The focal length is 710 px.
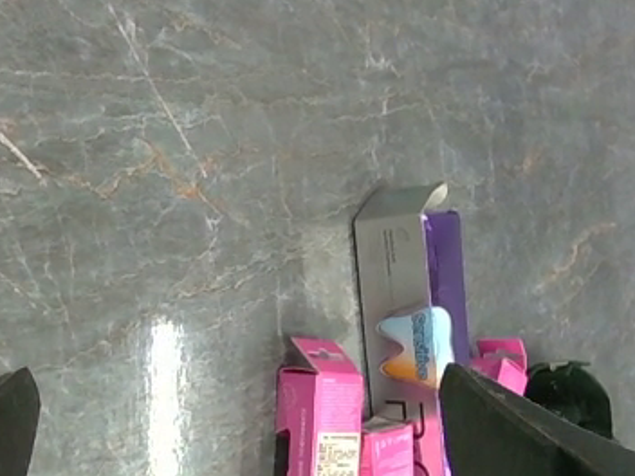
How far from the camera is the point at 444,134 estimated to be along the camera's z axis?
0.529 metres

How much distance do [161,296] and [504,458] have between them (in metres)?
0.244

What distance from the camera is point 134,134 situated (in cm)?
33.1

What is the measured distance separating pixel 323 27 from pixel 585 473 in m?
0.383

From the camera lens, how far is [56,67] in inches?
11.98

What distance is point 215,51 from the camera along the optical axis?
374mm

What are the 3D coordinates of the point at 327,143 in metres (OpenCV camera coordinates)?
(0.005, -0.056, 0.432)

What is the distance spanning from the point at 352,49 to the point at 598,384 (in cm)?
34.5

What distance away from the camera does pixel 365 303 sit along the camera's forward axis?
44.3 centimetres

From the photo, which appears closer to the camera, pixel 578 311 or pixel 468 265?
pixel 468 265

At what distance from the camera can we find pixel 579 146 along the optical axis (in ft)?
2.303

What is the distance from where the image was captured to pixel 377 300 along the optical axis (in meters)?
0.437

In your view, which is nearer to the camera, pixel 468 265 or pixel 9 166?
pixel 9 166

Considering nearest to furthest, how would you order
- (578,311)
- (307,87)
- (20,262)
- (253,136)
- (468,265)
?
(20,262) < (253,136) < (307,87) < (468,265) < (578,311)

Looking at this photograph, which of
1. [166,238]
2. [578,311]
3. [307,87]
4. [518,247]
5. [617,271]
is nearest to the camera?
[166,238]

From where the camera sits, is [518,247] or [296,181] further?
[518,247]

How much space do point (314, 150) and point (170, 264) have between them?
125 millimetres

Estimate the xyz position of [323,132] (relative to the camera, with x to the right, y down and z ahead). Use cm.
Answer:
(0.3, -6.2, 43.1)

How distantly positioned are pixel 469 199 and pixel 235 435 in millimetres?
277

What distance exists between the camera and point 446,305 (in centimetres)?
42.5

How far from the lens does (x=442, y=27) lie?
536 millimetres

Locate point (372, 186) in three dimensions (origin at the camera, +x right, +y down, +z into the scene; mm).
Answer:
(34, -32, 463)

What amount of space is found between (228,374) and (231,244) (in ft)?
0.222
